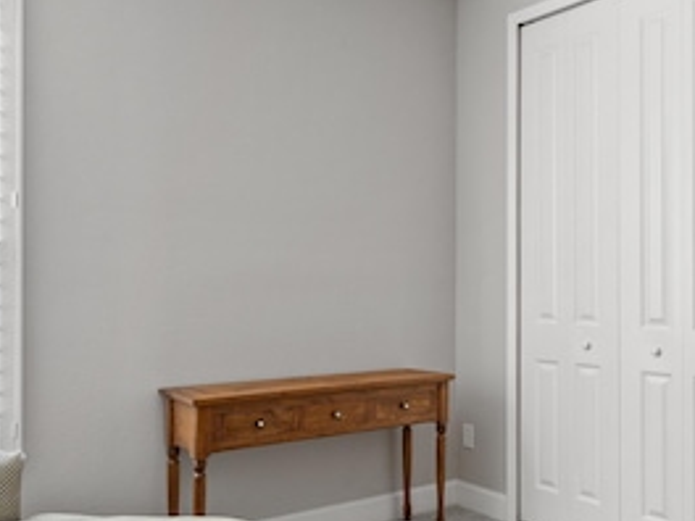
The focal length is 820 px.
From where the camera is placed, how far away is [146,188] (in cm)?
337

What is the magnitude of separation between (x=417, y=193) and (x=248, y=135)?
37.9 inches

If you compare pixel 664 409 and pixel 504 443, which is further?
pixel 504 443

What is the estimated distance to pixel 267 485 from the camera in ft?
11.9

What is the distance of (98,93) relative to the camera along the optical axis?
10.7ft

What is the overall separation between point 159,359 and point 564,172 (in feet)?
6.40

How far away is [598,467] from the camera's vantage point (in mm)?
3501

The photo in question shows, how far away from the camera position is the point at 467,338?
4.22 m

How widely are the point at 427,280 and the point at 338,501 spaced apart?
1.18 metres

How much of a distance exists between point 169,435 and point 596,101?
7.50 feet

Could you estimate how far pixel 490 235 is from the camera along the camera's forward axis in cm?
409

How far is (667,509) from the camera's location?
3193 mm

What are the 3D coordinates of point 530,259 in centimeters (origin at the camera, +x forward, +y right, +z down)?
(389, 88, 0)

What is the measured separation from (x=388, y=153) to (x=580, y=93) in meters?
0.96

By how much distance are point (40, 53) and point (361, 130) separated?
4.74 feet

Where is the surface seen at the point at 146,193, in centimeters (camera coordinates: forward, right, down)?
(337, -79, -26)

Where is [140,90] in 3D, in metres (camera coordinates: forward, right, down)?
(3.37, -0.80, -0.66)

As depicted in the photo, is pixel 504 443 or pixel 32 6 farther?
pixel 504 443

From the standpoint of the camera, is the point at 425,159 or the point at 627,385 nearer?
the point at 627,385

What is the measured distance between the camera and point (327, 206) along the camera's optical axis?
12.7ft

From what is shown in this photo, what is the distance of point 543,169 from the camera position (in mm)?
3822
